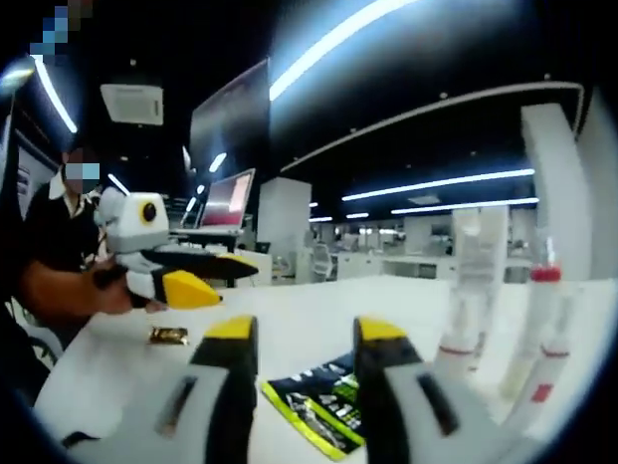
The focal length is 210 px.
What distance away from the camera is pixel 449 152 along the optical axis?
308.8cm

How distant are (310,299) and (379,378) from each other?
53.2 cm

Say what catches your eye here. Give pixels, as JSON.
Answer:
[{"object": "red cap", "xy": [545, 275]}, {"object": "tall clear tubes", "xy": [473, 282]}]

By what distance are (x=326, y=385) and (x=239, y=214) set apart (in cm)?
66.6

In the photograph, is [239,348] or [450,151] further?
[450,151]

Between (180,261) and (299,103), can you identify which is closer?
(180,261)

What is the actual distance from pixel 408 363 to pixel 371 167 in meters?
4.77

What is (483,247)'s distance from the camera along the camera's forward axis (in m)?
0.14

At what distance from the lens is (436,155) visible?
130.54 inches

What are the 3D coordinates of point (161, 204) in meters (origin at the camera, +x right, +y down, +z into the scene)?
(-0.180, -0.033, 0.208)

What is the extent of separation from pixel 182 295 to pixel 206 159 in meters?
0.94

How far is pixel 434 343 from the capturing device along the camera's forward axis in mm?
279

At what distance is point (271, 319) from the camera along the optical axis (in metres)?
0.39

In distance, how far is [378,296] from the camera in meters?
0.64

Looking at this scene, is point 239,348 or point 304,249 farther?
point 304,249

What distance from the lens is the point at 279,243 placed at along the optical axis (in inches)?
188.70

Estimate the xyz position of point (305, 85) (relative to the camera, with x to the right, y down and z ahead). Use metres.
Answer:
(-0.040, -1.813, 2.123)

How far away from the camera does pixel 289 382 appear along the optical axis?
0.18 metres
